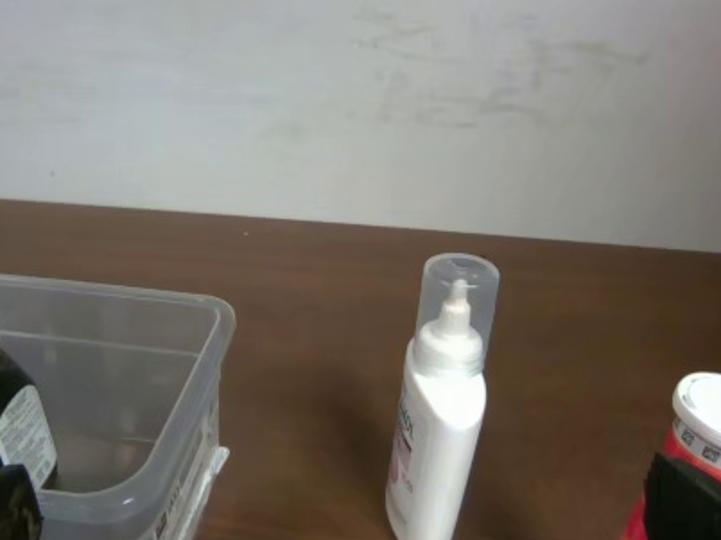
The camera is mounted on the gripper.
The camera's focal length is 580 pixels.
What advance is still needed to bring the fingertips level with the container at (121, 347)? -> 0.189 m.
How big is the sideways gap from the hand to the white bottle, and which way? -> 0.051 m right.
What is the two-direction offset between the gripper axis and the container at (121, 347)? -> 0.104 m left / 0.085 m down.
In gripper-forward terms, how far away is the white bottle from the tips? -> 0.128 m.
